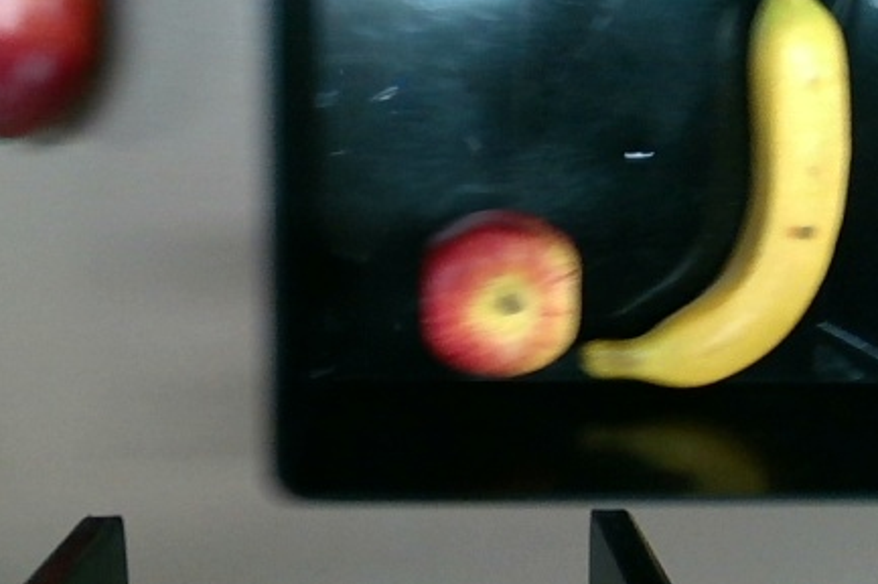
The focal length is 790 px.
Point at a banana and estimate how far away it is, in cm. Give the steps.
Position in the image: (759, 297)
Opposite edges: (665, 385), (844, 41)
Size in pixels = √((844 - 665)² + (385 - 41)²) = 388 px
Actual size ≈ 17.1 cm
Depth = focal length × actual size / size in pixels = 790 × 17.1 / 388 = 34.8 cm
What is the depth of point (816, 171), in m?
0.340
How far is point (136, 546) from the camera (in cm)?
40.4
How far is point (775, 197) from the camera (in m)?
0.351
